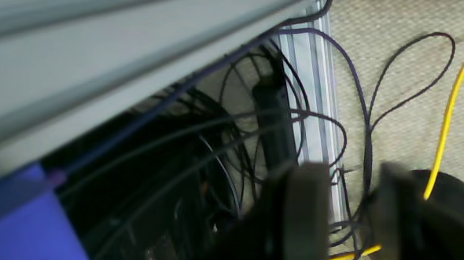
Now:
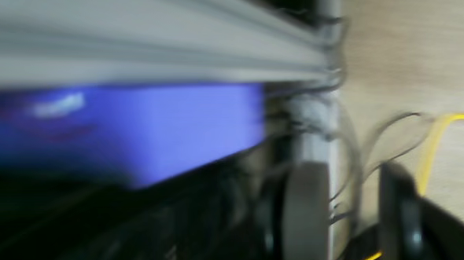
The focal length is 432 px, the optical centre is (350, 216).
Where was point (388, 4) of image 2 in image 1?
out of view
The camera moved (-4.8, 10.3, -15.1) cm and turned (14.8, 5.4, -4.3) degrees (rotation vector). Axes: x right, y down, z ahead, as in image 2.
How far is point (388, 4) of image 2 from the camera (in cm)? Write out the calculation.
Same point in image 1: out of view, so can't triangulate
Depth ≈ 73.0 cm
